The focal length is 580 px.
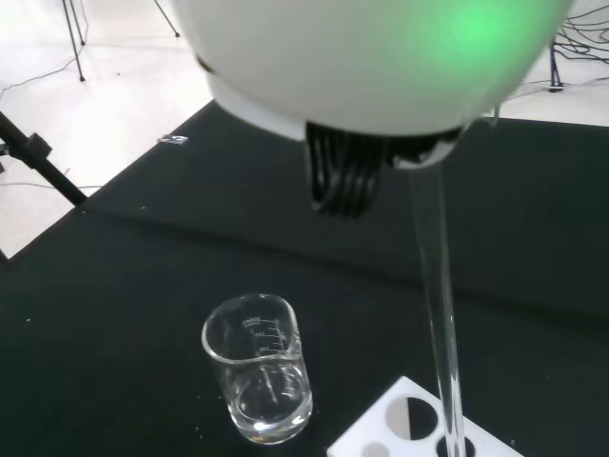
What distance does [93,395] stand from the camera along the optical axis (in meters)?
0.511

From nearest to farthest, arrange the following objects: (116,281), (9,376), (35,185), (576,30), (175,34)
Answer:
(9,376)
(116,281)
(35,185)
(576,30)
(175,34)

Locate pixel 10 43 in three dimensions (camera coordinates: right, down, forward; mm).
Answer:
(-1934, -1218, 3829)

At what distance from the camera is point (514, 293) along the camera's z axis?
20.97 inches

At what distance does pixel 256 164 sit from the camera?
788 mm

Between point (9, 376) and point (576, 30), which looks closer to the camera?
point (9, 376)

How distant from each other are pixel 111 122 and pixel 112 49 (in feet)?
3.316

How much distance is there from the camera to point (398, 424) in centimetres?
34.6

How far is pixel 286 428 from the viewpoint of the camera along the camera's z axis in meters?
0.443

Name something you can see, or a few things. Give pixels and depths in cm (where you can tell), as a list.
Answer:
- rack [400, 423]: 34.6 cm
- rod [439, 285]

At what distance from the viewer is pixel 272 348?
471 millimetres

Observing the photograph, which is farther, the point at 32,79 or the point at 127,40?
the point at 127,40

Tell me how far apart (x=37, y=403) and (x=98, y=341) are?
76 mm

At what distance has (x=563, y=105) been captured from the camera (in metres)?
2.301

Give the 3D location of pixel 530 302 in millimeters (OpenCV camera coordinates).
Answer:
(199, 65, 522)

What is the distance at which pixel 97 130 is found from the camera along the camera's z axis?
8.643 ft

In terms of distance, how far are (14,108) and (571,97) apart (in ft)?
8.608

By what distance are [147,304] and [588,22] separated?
9.816ft
